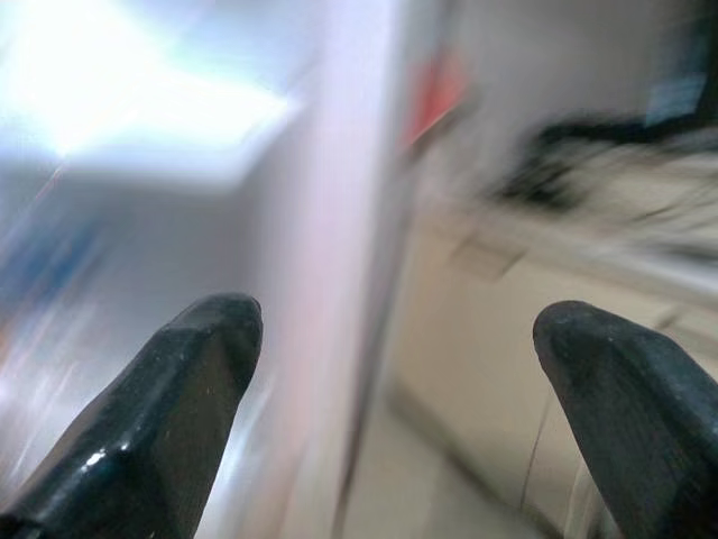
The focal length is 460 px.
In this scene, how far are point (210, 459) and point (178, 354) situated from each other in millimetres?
27

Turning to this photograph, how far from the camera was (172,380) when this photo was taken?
6.5 centimetres

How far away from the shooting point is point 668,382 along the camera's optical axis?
0.210 ft

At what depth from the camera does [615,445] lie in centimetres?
7.5

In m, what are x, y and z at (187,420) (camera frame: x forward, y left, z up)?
(0.069, 0.027, -0.023)

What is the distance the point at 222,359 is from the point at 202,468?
18mm

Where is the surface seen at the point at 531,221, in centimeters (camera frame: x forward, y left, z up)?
(86.1, -31.5, 9.0)

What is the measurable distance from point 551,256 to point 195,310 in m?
0.835

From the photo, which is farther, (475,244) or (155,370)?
(475,244)

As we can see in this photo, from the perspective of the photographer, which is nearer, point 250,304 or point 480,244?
point 250,304

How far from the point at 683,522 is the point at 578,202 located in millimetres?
880

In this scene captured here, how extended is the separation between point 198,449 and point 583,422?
0.069 metres

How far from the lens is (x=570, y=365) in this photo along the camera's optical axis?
0.088 m

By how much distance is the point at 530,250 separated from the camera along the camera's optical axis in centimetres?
84.2

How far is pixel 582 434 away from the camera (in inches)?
3.37

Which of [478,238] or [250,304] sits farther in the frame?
[478,238]

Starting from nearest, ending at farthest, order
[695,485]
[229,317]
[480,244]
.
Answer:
[695,485] → [229,317] → [480,244]

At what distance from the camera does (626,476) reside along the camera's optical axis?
7.1 centimetres

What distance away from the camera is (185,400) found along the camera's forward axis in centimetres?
6.8

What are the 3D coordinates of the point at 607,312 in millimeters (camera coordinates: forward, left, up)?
(88, -47, -8)

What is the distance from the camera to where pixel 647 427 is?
6.6cm

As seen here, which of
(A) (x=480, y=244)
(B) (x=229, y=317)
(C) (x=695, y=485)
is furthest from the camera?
(A) (x=480, y=244)
